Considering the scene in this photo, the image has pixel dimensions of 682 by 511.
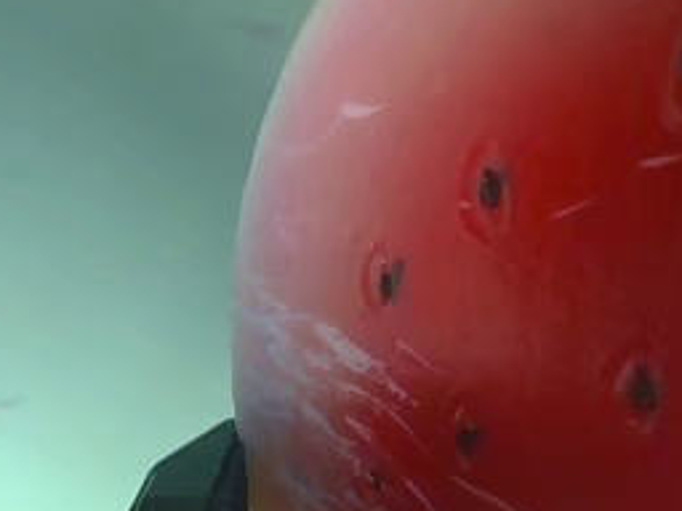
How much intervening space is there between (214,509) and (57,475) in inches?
3.70

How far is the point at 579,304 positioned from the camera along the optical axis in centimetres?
7.4

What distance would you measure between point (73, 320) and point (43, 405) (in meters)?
0.016

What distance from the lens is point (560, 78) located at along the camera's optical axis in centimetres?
7.4

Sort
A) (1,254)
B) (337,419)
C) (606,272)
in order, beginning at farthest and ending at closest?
(1,254) → (337,419) → (606,272)

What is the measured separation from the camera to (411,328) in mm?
90

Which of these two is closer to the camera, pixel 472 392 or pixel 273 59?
pixel 472 392

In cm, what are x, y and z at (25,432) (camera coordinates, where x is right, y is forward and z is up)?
(-5.4, 17.9, -3.1)

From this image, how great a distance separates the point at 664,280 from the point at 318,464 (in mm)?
47

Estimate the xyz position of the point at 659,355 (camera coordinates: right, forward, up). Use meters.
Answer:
(0.021, 0.070, -0.007)

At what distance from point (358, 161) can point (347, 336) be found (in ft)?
0.054

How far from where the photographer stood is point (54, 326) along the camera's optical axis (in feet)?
0.585

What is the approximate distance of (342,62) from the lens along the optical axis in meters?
0.096

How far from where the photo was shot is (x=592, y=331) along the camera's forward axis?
7.4cm

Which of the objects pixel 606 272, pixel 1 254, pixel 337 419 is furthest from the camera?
pixel 1 254

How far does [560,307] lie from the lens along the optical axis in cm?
7.6

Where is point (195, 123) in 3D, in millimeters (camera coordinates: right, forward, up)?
(-24, 179, 21)

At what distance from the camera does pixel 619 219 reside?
0.233 feet

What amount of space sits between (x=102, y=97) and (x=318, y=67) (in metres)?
0.085

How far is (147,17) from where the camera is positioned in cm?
17.5

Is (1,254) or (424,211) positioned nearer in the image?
(424,211)
